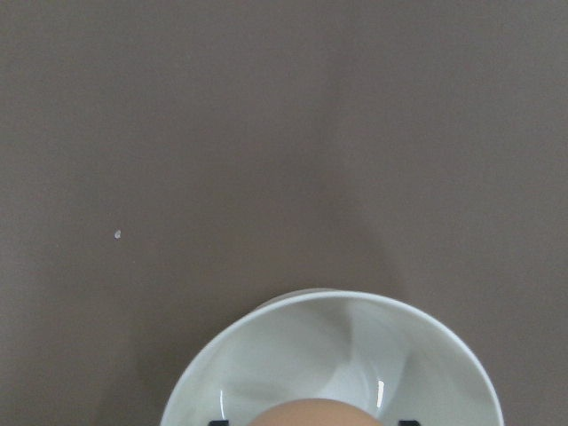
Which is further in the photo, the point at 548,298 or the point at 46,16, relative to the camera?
the point at 548,298

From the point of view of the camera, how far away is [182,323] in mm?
178

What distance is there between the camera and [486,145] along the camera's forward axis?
178 millimetres

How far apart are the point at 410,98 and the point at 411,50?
0.020 m

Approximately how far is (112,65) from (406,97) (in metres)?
0.122

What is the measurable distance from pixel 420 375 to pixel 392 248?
5.4 cm

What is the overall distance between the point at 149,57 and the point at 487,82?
14.2 centimetres

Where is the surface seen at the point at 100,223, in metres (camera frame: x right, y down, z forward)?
(-0.077, 0.003, 0.173)

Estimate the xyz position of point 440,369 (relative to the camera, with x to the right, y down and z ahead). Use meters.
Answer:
(0.066, 0.065, 0.173)

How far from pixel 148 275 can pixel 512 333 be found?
6.45 inches

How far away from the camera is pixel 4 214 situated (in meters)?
0.170

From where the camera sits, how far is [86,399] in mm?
179

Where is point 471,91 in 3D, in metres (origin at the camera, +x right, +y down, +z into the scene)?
(0.080, -0.053, 0.176)

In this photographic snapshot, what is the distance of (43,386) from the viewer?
0.582 feet

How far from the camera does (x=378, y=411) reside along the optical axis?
0.586ft

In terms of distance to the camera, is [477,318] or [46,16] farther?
[477,318]

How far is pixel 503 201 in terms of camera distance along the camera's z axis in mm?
181

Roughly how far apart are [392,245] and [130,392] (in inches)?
5.15

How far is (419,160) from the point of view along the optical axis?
17.7 cm

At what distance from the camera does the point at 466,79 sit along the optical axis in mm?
175
